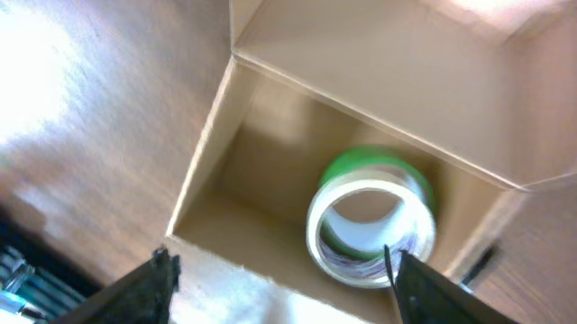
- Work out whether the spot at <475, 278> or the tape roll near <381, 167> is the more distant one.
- the spot at <475, 278>
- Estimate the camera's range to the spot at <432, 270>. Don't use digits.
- seventy-nine millimetres
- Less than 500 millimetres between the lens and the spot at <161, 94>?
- yes
